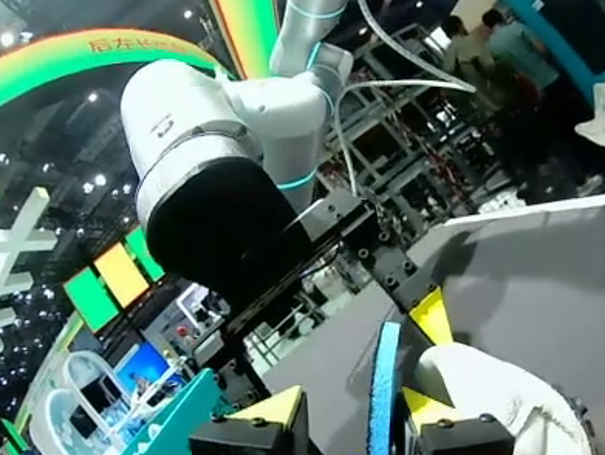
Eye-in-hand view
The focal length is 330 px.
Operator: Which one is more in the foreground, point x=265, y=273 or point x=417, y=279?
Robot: point x=417, y=279
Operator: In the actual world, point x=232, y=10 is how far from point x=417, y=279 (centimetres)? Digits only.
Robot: 505
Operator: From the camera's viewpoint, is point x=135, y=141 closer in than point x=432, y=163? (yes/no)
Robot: yes
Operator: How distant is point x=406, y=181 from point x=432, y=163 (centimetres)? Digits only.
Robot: 29
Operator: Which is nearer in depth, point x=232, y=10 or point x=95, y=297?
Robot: point x=232, y=10
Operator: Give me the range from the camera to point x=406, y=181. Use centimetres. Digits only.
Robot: 228
